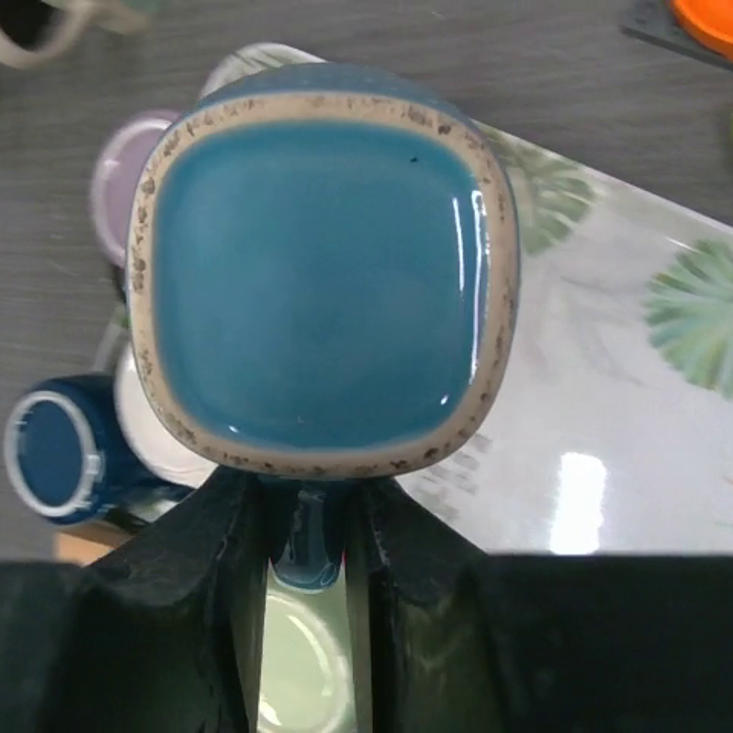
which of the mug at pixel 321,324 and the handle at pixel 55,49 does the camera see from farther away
The handle.
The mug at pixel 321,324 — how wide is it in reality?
Approximately 54mm.
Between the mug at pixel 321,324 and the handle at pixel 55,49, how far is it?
Approximately 371mm.
